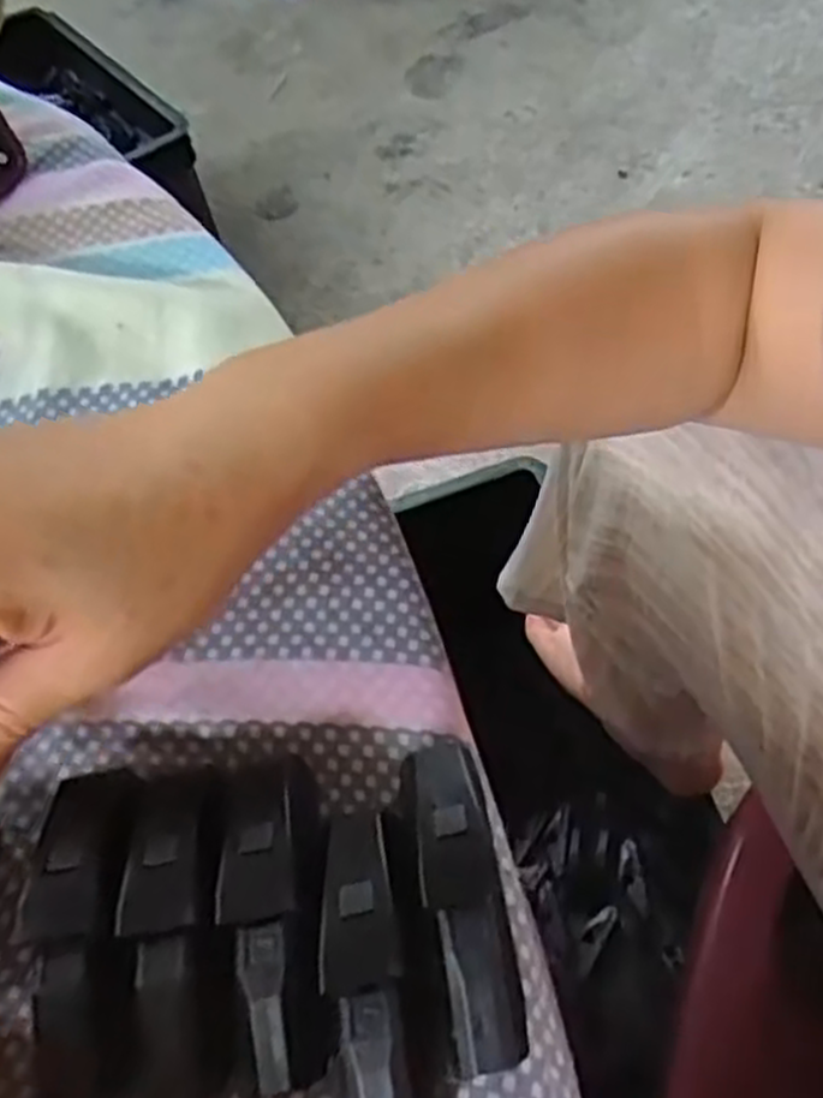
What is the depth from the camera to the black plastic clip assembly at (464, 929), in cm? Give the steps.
Edge pixels: (432, 743), (498, 1073)
Actual span across the view: about 8.0 cm
Span in the image = sqrt((498 - 432)^2 + (1073 - 743)^2) = 337 px
Focal length: about 960 px
Depth = focal length * actual span / span in the image = 960 * 8.0 / 337 = 22.8 cm
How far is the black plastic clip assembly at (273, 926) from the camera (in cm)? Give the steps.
Edge pixels: (266, 764), (277, 1095)
Actual span across the view: about 7.8 cm
Span in the image = sqrt((277 - 266)^2 + (1095 - 764)^2) = 331 px
Depth = focal length * actual span / span in the image = 960 * 7.8 / 331 = 22.6 cm
